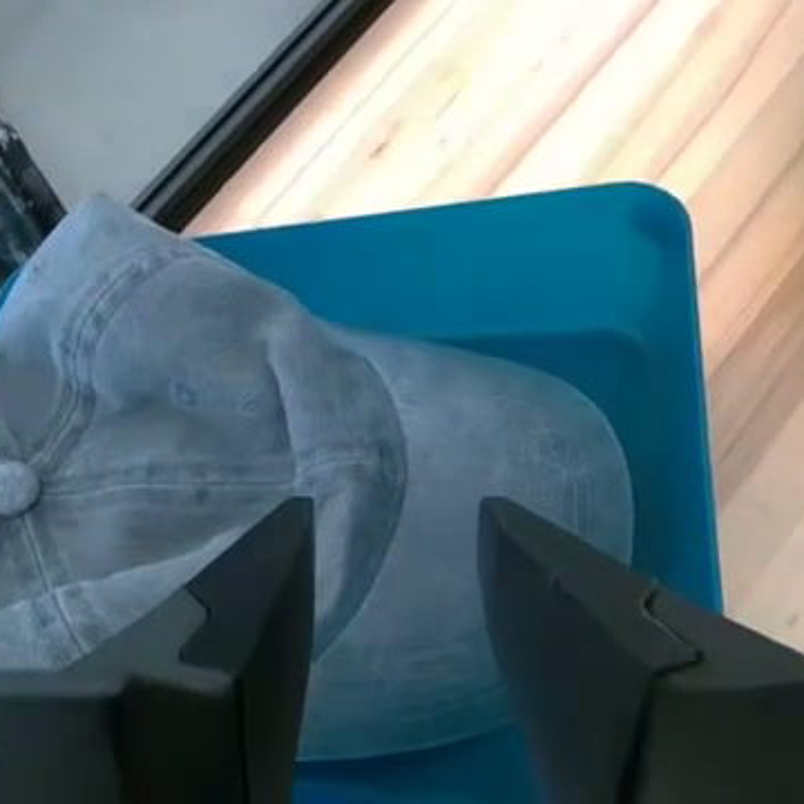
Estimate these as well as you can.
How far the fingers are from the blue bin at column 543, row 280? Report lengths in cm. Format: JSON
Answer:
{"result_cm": 16.9}
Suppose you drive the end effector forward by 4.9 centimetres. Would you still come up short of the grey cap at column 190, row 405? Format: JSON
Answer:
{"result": true}
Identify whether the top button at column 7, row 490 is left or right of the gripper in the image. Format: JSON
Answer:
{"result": "left"}
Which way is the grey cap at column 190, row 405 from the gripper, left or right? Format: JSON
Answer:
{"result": "left"}
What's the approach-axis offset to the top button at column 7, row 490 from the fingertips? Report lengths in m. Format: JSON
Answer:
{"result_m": 0.103}
